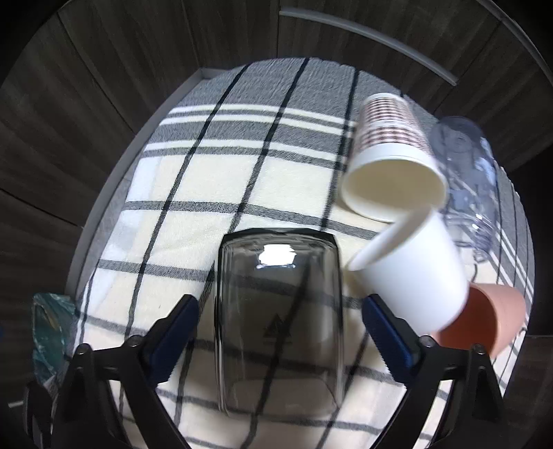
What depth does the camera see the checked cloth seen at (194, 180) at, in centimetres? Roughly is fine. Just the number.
16
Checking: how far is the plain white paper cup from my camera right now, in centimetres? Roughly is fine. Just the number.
9
